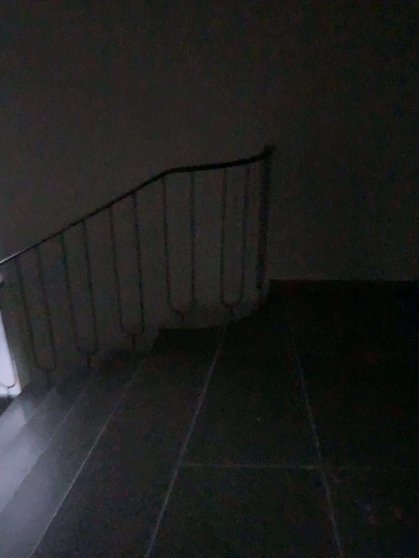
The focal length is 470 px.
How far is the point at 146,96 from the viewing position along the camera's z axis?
258 centimetres

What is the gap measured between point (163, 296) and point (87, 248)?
0.58 m

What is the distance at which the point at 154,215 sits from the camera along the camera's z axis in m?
2.85

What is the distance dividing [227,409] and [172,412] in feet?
0.78

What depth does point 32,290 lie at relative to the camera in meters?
3.14

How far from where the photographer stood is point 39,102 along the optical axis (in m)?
2.62

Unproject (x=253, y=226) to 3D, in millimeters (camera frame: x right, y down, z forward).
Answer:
(274, -285, 2879)

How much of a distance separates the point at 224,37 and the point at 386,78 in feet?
2.89

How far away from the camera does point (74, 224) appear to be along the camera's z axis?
115 inches

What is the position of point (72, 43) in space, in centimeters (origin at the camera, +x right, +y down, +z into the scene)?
(-72, -122, 248)

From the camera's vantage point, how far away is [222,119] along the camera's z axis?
2607 millimetres

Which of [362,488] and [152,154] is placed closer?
[362,488]

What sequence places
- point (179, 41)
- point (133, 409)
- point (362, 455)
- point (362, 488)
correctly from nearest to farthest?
point (362, 488)
point (362, 455)
point (133, 409)
point (179, 41)

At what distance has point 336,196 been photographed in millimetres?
2760

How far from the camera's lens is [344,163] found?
2678 mm

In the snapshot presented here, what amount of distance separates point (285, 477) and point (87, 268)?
1.85 m

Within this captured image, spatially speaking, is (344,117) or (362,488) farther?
(344,117)

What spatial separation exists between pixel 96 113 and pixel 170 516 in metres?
2.08

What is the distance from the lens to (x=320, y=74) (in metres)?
2.48

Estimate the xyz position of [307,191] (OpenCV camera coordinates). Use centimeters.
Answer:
(59, -48, 277)

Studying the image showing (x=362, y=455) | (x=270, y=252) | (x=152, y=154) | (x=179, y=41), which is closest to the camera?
(x=362, y=455)

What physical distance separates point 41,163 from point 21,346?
1334 millimetres
